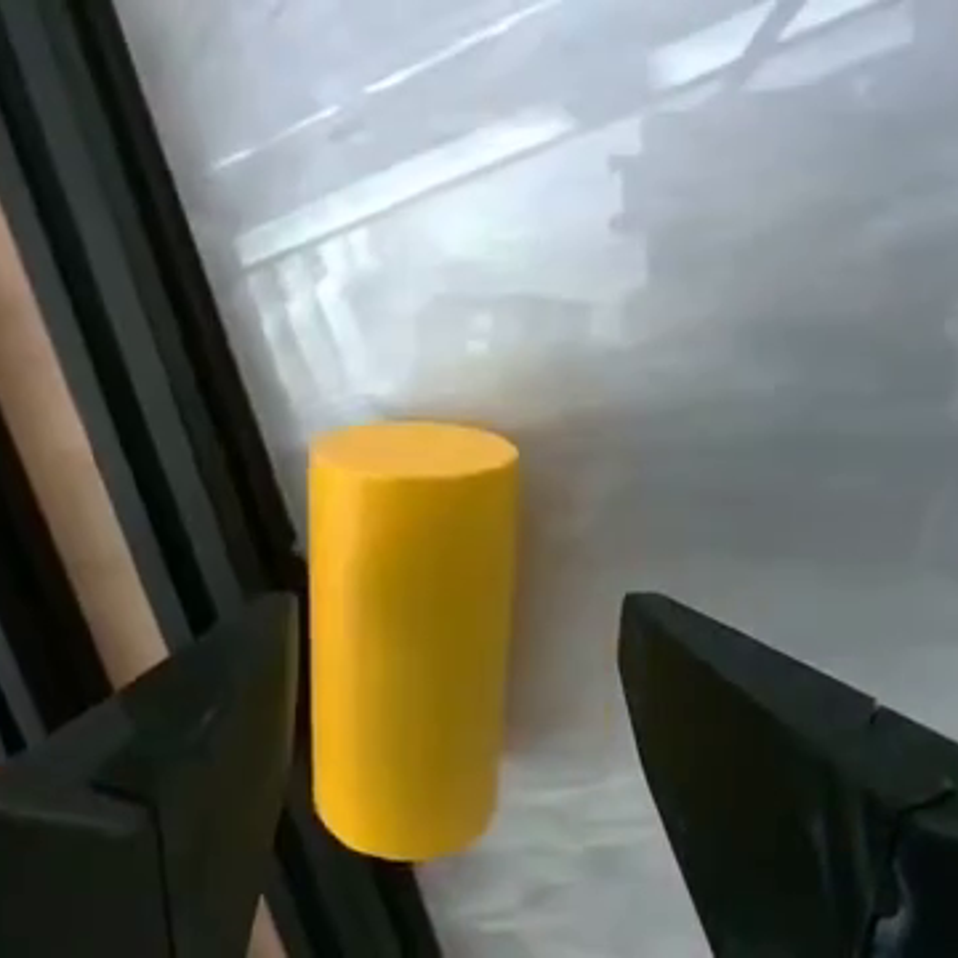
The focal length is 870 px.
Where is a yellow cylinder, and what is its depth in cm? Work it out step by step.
Pixel: (411, 632)
Edges: (413, 421), (413, 860)
Size in the image = 860 − 421 = 439 px
Real size ≈ 6.4 cm
Depth = focal length × real size ÷ size in the image = 870 × 6.4 ÷ 439 = 12.7 cm
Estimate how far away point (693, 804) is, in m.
0.085
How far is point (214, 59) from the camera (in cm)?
13.5
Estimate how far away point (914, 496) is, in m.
0.117
